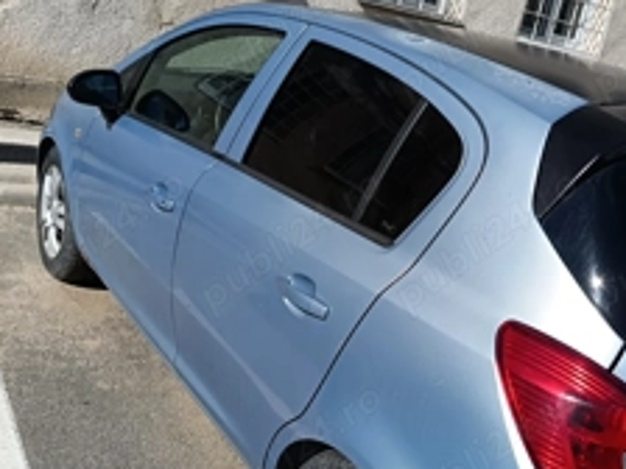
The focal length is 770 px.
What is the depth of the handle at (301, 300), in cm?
167.4
